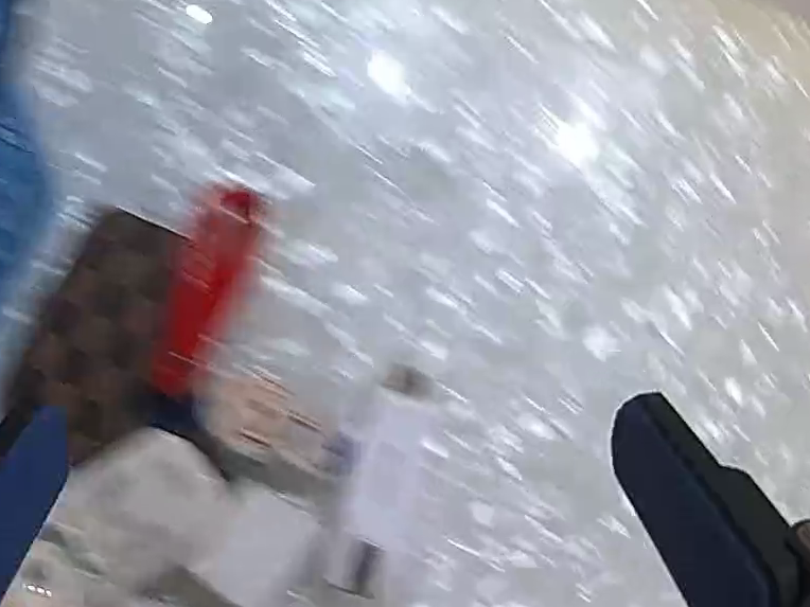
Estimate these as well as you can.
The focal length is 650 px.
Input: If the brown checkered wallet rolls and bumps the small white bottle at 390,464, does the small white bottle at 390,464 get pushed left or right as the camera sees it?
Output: right
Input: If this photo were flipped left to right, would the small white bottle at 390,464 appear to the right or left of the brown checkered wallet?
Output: left
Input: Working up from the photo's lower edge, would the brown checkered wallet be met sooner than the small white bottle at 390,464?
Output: no
